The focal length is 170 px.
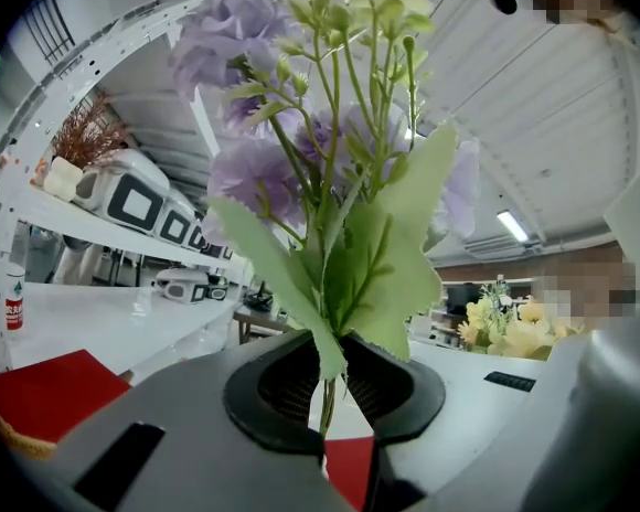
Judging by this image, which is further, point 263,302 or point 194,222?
point 263,302

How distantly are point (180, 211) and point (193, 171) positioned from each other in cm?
25.5

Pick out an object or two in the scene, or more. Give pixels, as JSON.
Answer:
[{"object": "green stems", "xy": [327, 400]}]

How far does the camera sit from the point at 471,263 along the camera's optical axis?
12.094 ft

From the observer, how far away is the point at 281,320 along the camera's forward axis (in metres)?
1.450

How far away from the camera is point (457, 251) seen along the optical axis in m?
3.764

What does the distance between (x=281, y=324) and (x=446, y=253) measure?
16.048 ft

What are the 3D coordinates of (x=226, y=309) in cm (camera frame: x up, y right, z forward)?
(-50.3, -86.5, 141.9)

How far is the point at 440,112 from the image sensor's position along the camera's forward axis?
106.6 centimetres

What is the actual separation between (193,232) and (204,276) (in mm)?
465

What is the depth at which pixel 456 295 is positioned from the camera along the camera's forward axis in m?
3.655

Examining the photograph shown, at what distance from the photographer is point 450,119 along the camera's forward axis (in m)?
1.088

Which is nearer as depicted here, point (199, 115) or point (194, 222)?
point (199, 115)

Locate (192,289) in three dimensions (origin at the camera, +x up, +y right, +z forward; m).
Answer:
(-0.253, -0.928, 1.052)

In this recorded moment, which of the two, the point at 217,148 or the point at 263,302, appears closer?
the point at 217,148

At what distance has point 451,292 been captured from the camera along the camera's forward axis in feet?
12.536

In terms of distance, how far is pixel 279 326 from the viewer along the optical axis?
4.411 ft

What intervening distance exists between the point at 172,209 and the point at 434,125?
2145 mm
